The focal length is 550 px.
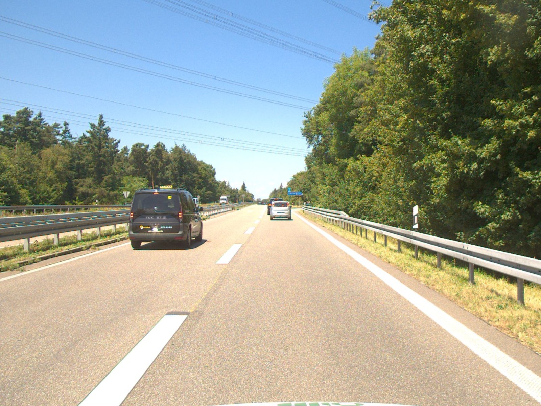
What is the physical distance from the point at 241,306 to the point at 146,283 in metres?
3.13

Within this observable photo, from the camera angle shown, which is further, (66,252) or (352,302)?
(66,252)

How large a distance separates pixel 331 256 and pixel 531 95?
7324mm

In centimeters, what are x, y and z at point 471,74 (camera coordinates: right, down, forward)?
(513, -312, 1371)

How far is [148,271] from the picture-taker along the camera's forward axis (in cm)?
1225

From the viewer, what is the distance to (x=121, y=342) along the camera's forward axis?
6.09 meters

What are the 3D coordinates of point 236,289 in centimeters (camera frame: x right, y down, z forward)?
(-61, 147, 978)

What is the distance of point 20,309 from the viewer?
7.93 metres

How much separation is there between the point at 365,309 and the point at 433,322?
3.67ft

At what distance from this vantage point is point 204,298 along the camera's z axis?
8.78 m

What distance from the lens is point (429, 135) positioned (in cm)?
1528

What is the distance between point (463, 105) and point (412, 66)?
1700 mm

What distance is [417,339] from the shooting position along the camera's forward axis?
6220 mm

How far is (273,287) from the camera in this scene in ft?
32.9

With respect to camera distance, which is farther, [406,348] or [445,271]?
[445,271]

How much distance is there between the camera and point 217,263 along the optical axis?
13930 millimetres

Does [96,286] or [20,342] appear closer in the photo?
[20,342]

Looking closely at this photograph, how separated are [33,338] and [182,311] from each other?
6.78ft

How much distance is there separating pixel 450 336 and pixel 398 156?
717 inches

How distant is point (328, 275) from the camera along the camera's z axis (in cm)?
1162

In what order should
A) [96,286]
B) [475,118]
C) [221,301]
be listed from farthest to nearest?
[475,118] → [96,286] → [221,301]

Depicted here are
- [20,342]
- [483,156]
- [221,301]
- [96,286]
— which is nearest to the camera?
[20,342]

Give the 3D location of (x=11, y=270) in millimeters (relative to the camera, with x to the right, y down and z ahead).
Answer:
(-5510, 1375, 11868)
